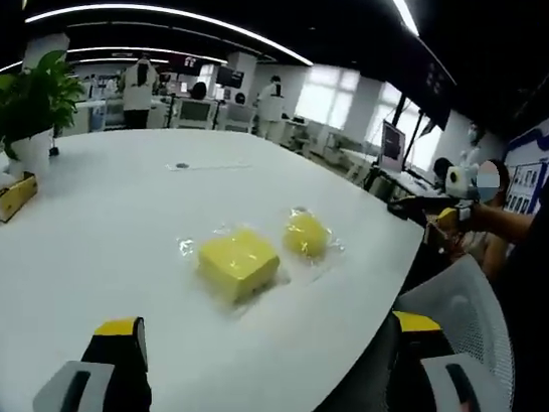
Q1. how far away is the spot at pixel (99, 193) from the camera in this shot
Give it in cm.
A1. It's 33.1cm away.

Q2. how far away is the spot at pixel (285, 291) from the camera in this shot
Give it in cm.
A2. It's 27.3cm away.

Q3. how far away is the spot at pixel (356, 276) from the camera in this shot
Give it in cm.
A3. It's 34.3cm away.

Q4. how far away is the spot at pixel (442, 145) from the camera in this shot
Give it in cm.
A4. It's 331.2cm away.

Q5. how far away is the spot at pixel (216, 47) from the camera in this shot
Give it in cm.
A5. It's 526.2cm away.

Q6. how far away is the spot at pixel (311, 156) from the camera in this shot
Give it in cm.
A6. It's 516.3cm away.

